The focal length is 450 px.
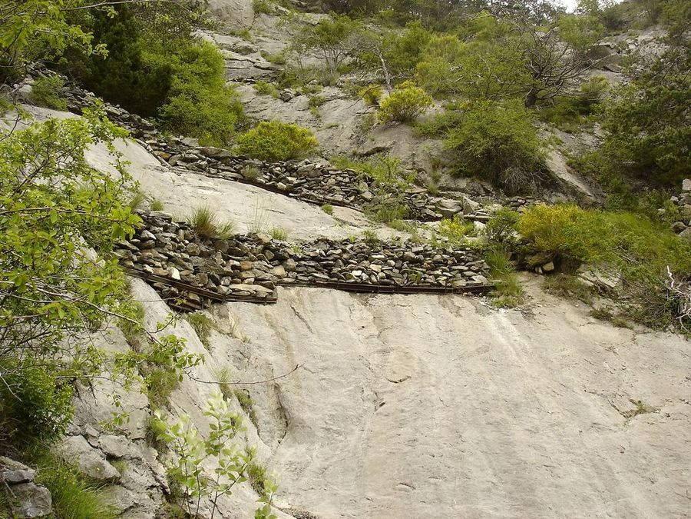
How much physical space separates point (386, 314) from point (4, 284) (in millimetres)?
5177

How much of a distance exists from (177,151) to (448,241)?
689cm

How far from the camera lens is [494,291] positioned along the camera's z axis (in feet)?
25.1

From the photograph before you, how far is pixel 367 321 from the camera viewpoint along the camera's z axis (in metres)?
6.75

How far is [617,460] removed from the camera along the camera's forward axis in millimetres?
4797

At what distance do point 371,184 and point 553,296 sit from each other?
5.99m

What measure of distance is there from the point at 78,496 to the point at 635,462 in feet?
17.1

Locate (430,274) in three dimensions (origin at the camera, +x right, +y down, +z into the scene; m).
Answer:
(1.50, 0.27, 7.95)

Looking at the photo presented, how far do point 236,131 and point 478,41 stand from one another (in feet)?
44.7

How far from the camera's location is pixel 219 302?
623cm

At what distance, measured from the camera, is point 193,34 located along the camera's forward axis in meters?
21.2

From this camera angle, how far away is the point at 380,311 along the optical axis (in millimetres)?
6996

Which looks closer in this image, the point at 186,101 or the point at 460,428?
the point at 460,428

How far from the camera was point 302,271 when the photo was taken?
745 cm

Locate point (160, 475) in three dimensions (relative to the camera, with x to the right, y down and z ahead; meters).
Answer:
(-1.35, 1.58, 3.29)

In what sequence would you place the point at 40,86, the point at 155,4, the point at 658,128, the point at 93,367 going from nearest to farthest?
the point at 93,367
the point at 40,86
the point at 658,128
the point at 155,4

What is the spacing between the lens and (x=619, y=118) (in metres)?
13.3

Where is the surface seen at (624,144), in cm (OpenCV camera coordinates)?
(810, -334, 1302)

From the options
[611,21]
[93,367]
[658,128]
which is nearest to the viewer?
[93,367]

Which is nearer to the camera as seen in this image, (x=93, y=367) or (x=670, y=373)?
(x=93, y=367)

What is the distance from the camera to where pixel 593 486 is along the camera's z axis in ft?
14.8

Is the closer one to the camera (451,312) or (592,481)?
(592,481)

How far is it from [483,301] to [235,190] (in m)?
5.54
